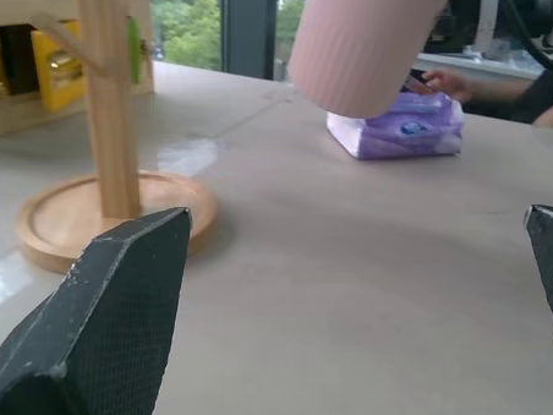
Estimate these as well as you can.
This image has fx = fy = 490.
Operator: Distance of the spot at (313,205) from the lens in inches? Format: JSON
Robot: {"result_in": 15.4}
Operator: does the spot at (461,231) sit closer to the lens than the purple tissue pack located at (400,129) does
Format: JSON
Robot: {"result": true}
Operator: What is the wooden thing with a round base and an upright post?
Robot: A wooden stand, possibly a mug tree
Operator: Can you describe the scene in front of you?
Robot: I see a light grey tabletop with a wooden stand on the left, a pink cup-like object at the top, and a purple and white soft pack behind it. Part of a wooden item with a yellow panel is at the upper left, and a person's hand and arm are visible at the upper right. There are windows with greenery outside in the background, and my dark gripper fingers show at both sides.
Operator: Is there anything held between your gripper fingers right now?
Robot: No, nothing
